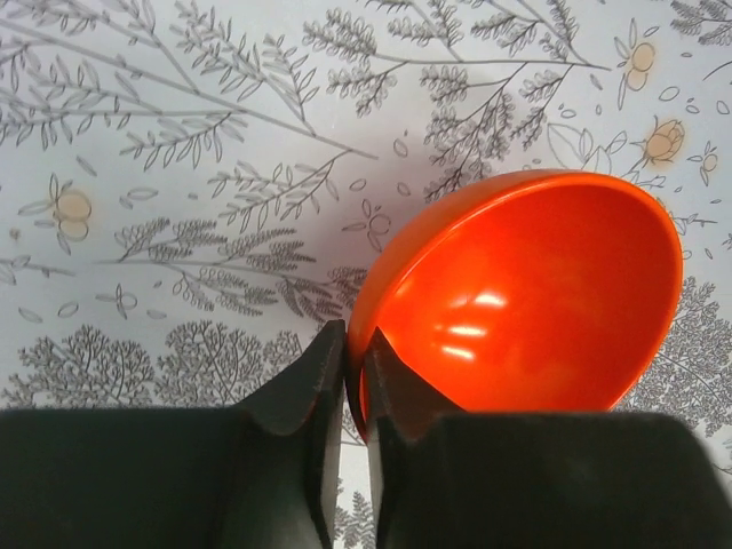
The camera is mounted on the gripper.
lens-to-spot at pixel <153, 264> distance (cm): 16
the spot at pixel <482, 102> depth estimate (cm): 17
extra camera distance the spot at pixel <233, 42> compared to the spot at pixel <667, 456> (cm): 11
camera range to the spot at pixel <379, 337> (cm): 12
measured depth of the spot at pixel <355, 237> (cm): 17
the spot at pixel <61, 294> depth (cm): 16
